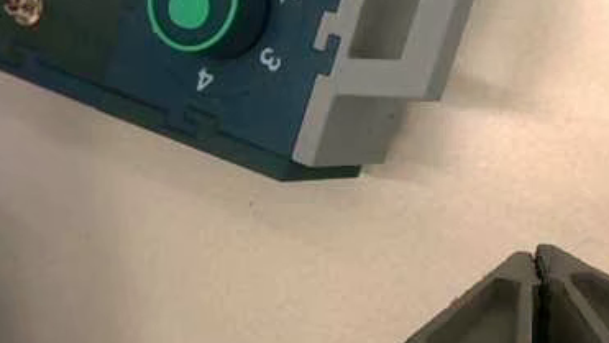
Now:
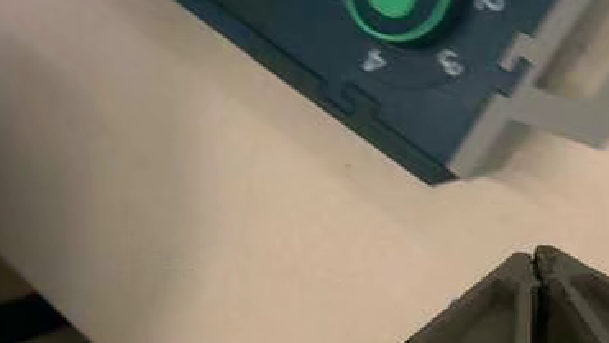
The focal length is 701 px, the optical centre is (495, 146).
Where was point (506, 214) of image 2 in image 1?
[408, 209]
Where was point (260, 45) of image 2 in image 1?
[104, 96]
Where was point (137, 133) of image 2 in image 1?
[58, 231]
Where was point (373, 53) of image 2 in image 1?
[202, 72]
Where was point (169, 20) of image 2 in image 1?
[64, 116]
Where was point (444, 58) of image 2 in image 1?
[263, 56]
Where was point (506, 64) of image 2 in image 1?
[319, 45]
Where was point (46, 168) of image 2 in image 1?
out of view
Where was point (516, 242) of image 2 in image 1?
[421, 231]
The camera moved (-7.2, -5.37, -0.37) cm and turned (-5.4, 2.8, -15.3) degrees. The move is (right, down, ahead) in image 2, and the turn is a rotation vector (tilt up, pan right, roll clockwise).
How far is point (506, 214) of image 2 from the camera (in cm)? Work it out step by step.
Match in image 1: (408, 209)
Lens distortion: small
Without the rotation = (408, 209) rotated by (5.4, -2.8, 15.3) degrees = (369, 114)
Disparity in x = 369 - 506 = -137 px
Pixels from centre = 369 - 495 = -126 px
Depth = (focal length * move right - pixels from centre * move ahead) / disparity = (701 * (-7.2) - (-126) * (-0.37)) / (-137) = (-5047.2 - 46.62) / (-137) = -5093.82 / (-137) = 37.2 cm
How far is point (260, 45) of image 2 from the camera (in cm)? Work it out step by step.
Match in image 1: (104, 96)
Lens distortion: small
Without the rotation = (104, 96) rotated by (5.4, -2.8, 15.3) degrees = (88, -84)
Disparity in x = 88 - 260 = -172 px
Pixels from centre = 88 - 495 = -407 px
Depth = (focal length * move right - pixels from centre * move ahead) / disparity = (701 * (-7.2) - (-407) * (-0.37)) / (-172) = (-5047.2 - 150.59) / (-172) = -5197.79 / (-172) = 30.2 cm
